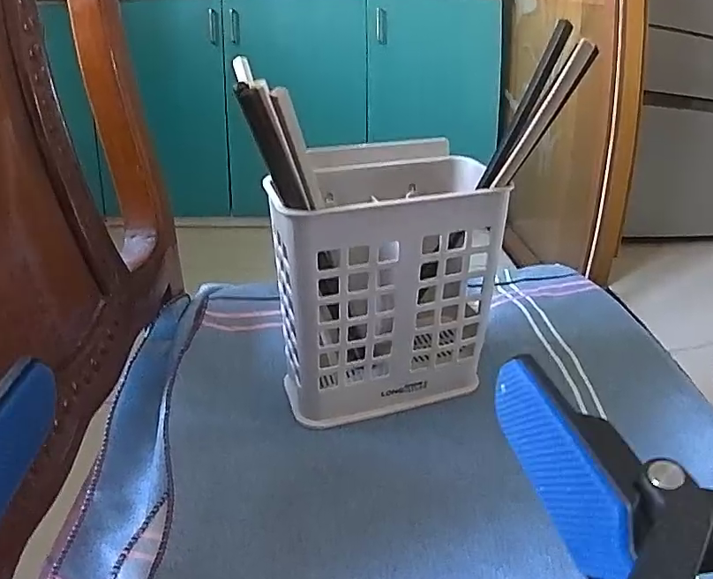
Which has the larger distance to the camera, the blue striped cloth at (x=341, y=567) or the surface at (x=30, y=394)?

The blue striped cloth at (x=341, y=567)

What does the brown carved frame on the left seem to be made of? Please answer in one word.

Wood

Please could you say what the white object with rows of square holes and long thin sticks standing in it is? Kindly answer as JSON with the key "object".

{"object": "utensil holder"}

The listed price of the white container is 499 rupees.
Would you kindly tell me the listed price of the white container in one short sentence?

The listed price is 499 rupees.

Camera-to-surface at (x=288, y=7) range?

Approximately 1356 millimeters

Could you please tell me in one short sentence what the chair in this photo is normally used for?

A chair is normally used for sitting on.

